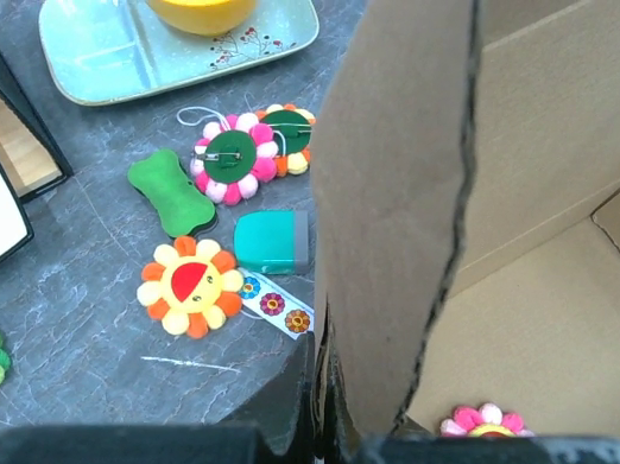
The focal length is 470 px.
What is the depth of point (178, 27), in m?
0.37
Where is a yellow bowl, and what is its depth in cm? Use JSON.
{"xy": [213, 17], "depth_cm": 35.5}
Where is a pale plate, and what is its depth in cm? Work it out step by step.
Location: (112, 52)
Endpoints: (45, 52), (292, 52)
Size in the image = 292 − 45 = 247 px
True size ≈ 19.5 cm
Depth = focal length × true size ÷ size in the image = 470 × 19.5 ÷ 247 = 37.1 cm
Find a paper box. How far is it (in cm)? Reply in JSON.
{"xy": [561, 319], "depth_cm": 33.3}
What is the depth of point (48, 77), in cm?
38.9
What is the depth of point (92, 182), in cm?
35.8
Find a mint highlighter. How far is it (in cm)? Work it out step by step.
Location: (270, 236)
Endpoints: (234, 242), (308, 242)
Size in the image = 308 − 234 = 74 px
True size ≈ 5.1 cm
Depth = focal length × true size ÷ size in the image = 470 × 5.1 ÷ 74 = 32.4 cm
